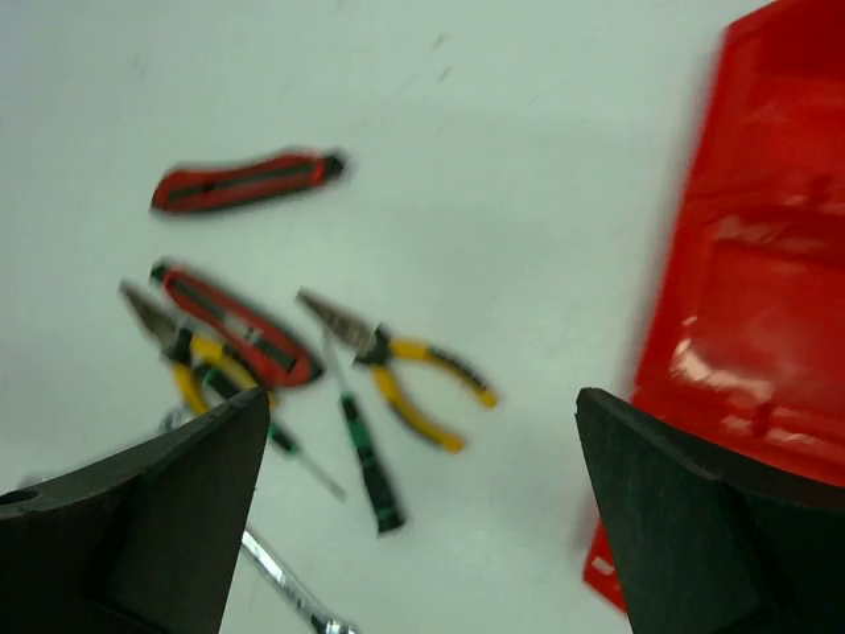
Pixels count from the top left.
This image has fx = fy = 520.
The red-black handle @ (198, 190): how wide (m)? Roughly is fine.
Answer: 0.03 m.
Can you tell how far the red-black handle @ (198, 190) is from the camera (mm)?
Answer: 394 mm.
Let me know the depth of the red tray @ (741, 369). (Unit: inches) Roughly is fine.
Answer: 13 in.
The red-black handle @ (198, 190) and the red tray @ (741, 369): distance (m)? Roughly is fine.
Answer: 0.40 m.
